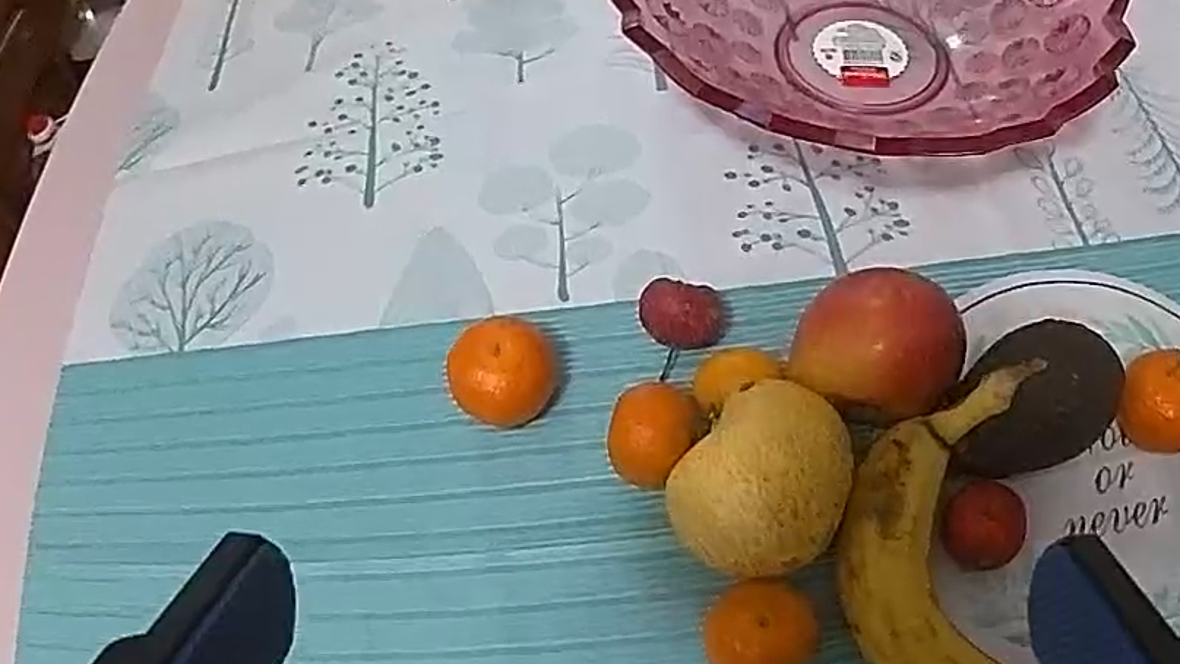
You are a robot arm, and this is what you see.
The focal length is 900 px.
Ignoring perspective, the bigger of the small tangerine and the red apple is the red apple.
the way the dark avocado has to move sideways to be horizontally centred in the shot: left.
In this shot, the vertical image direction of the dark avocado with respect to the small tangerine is up.
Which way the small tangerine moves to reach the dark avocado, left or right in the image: right.
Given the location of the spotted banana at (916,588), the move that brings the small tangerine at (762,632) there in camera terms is 5.5 centimetres to the right, 1.2 centimetres up and 0.6 centimetres forward.
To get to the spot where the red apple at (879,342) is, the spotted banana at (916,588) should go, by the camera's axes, 1.0 centimetres to the left, 8.6 centimetres up and 2.7 centimetres forward.
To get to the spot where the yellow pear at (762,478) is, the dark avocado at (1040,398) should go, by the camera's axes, 10.9 centimetres to the left, 2.2 centimetres down and 1.9 centimetres back.
